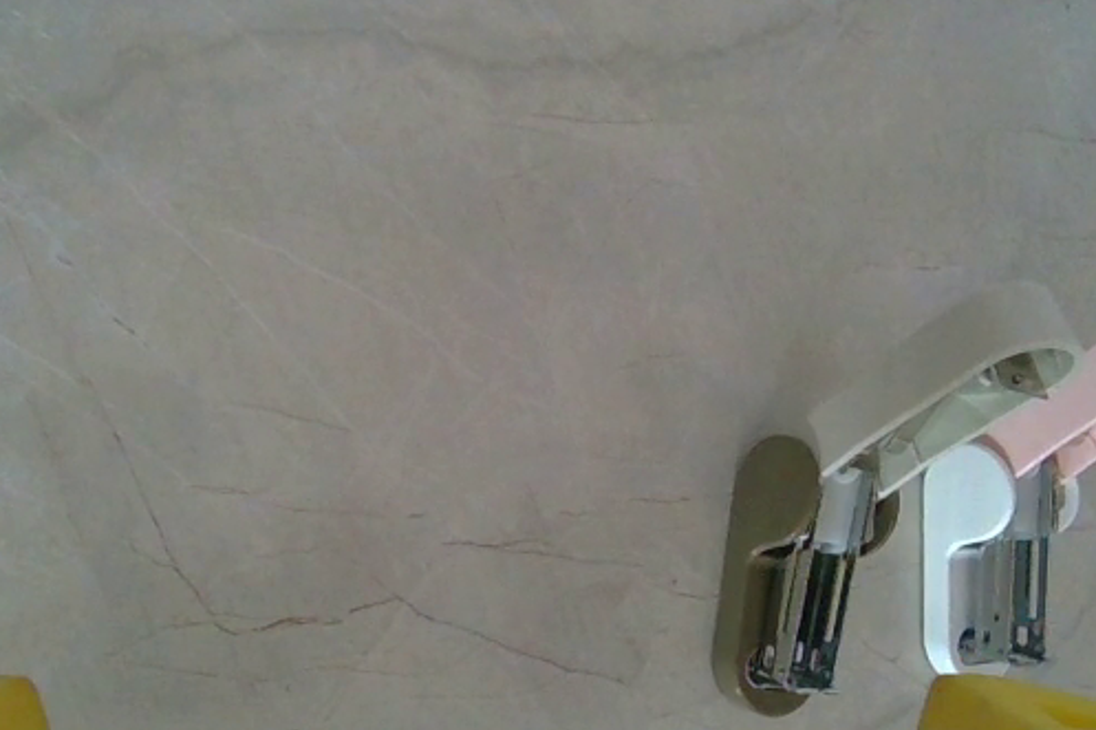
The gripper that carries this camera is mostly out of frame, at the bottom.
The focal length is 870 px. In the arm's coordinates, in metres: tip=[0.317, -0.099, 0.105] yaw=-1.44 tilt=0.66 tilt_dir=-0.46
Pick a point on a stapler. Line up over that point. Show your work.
Stapler: at (812, 503)
Where the gripper would land: (303, 606)
Offset right in the image ≈ 0.105 m
Offset up in the image ≈ 0.019 m
Image right, in the arm's axes = (cos(yaw), sin(yaw)) = (cos(-1.44), sin(-1.44)) = (0.130, -0.991)
Image up, in the arm's axes = (-sin(yaw), cos(yaw)) = (0.991, 0.130)
Move = offset right × image right + offset up × image up = 0.105 × (0.130, -0.991) + 0.019 × (0.991, 0.130) = (0.032, -0.102) m
Target = tip + move = (0.317, -0.099) + (0.032, -0.102) = (0.349, -0.201) m
Distance to move = √(0.032² + (-0.102)²) = 0.107 m
Already lined up (within 0.02 m)? 0.107 ≥ 0.02, so no
